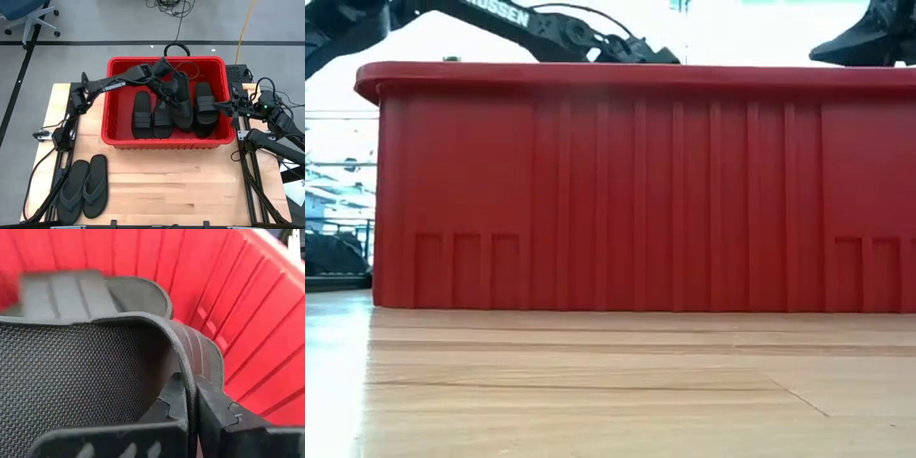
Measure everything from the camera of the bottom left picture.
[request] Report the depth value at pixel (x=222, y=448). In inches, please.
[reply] ~2.3 inches
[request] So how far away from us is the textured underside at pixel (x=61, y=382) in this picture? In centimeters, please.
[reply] ~14.5 centimeters
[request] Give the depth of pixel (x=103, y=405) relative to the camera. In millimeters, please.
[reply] ~150 millimeters
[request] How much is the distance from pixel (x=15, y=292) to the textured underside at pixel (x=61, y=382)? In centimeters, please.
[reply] ~18.0 centimeters
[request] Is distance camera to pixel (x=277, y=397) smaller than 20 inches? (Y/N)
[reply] Y
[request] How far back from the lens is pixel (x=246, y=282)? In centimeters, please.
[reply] ~23.9 centimeters
